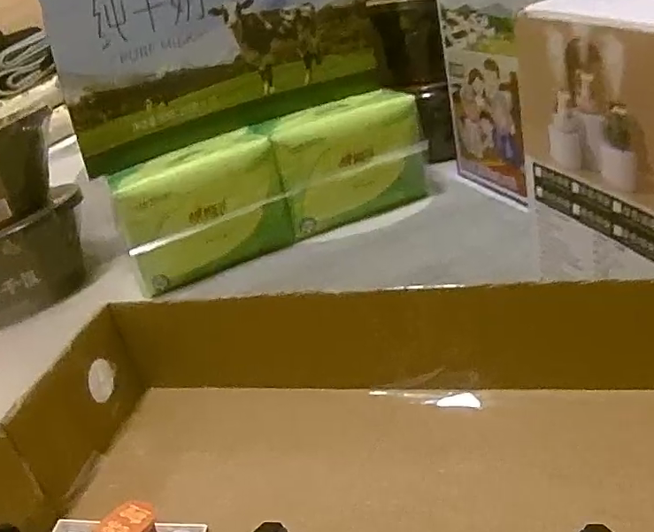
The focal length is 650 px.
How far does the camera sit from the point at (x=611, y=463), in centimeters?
26.0 centimeters

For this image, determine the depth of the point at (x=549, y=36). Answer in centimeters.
30.9 centimeters

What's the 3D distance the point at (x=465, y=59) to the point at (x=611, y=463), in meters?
0.379 meters

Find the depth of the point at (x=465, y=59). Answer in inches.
21.0 inches

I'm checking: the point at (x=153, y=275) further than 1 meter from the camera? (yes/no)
no

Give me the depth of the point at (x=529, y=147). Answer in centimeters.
36.3 centimeters

